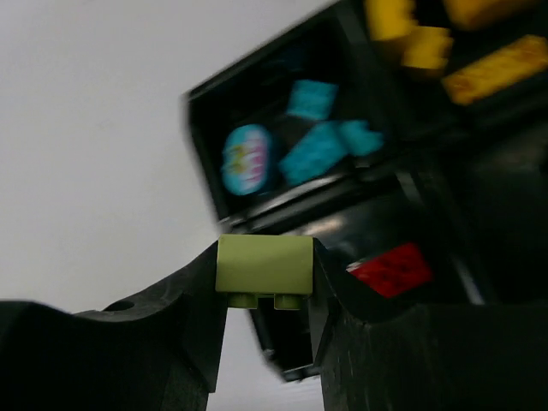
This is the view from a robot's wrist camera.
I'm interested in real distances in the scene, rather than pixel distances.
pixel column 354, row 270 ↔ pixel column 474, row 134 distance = 13.4 cm
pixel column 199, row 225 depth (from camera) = 36.2 cm
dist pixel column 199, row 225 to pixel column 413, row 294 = 22.1 cm
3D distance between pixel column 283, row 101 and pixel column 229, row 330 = 23.9 cm
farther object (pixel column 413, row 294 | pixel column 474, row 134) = pixel column 413, row 294
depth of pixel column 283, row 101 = 32.5 cm
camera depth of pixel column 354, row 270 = 27.7 cm
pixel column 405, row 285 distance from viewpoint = 26.0 cm
